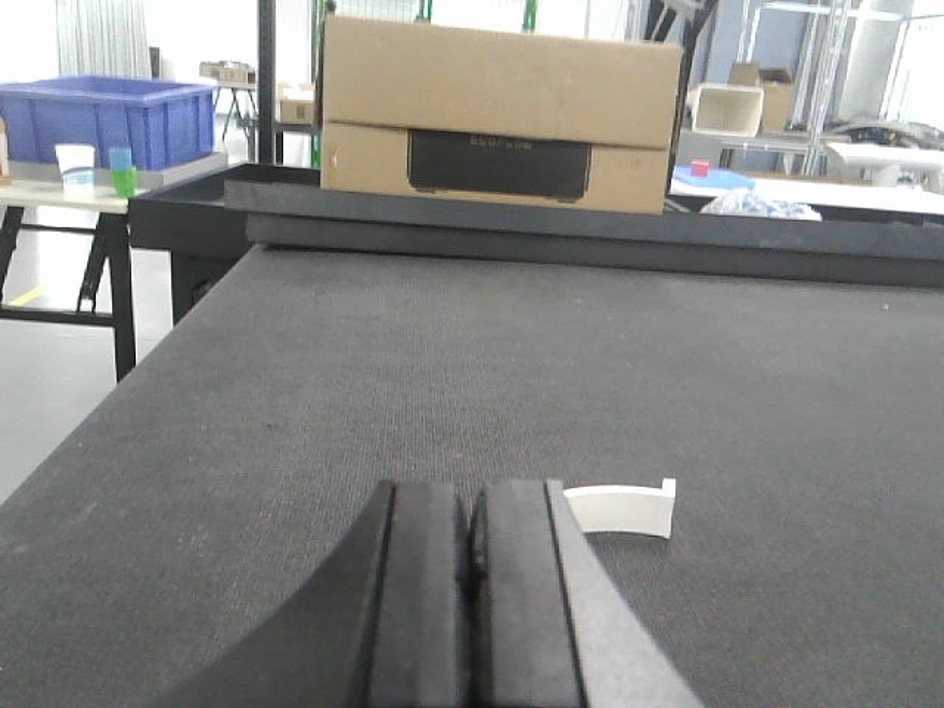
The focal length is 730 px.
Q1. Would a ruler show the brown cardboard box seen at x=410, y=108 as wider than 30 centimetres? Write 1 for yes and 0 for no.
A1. 0

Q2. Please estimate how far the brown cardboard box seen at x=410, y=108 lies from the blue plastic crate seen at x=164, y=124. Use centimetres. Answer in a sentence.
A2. It's about 78.9 centimetres.

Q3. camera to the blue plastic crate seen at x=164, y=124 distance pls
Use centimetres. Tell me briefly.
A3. Maybe 148.8 centimetres.

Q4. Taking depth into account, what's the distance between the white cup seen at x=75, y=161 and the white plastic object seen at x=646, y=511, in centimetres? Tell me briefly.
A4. 129.7 centimetres

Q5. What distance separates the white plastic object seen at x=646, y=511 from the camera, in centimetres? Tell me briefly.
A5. Depth: 40.6 centimetres.

